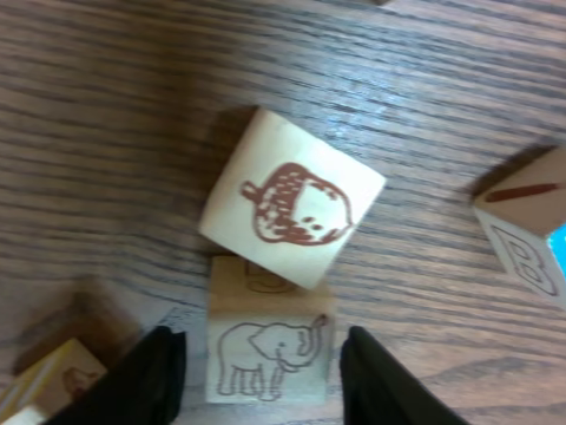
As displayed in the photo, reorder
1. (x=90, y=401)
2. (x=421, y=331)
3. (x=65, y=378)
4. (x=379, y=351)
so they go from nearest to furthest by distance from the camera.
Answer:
(x=90, y=401), (x=379, y=351), (x=65, y=378), (x=421, y=331)

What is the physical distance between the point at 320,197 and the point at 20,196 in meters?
0.090

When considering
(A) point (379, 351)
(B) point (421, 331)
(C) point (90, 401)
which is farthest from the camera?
(B) point (421, 331)

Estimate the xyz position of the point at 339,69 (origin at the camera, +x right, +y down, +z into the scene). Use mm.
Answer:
(15, -40, 107)

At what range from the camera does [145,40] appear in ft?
0.327

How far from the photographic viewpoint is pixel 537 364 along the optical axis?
142 millimetres

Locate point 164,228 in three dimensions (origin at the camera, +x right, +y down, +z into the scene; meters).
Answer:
(-0.036, 0.005, 0.114)

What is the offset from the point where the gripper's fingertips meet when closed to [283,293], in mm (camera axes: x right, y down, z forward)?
(9, -14, 1)

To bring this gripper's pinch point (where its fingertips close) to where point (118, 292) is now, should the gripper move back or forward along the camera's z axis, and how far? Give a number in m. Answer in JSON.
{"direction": "forward", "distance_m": 0.024}

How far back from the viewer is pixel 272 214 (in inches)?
3.26

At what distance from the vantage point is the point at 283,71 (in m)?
0.106

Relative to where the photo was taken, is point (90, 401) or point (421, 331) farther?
point (421, 331)

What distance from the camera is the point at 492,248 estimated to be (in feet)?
0.417

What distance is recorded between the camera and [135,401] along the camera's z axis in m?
0.065

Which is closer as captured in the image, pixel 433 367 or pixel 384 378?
pixel 384 378

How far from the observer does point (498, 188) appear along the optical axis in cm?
11.8

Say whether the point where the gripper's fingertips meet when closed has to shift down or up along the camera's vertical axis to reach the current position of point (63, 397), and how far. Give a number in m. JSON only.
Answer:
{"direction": "down", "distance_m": 0.017}

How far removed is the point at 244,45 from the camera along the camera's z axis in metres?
0.103

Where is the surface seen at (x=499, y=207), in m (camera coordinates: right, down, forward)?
(0.059, -0.001, 0.110)

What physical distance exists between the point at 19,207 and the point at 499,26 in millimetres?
146

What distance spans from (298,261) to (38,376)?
0.290 ft

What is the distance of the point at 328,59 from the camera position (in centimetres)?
10.6

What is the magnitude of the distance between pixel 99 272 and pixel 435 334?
11.4 cm

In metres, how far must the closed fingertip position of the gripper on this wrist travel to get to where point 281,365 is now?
0.009

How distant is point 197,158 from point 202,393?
83 millimetres

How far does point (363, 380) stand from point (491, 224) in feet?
0.210

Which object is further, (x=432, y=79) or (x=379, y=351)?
(x=432, y=79)
